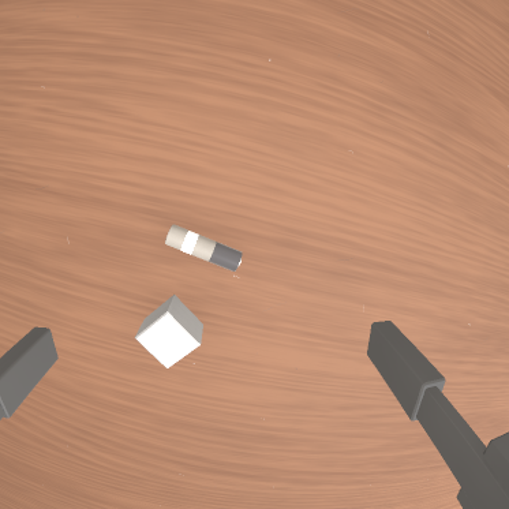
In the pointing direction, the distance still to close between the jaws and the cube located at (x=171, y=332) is 0.09 meters.
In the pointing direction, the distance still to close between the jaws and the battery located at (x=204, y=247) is 0.11 meters.
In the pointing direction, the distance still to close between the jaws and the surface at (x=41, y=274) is 0.12 meters.
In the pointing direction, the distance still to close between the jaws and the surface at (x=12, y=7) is 0.13 meters.
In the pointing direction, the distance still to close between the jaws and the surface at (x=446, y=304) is 0.13 meters.
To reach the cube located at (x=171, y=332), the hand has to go left.
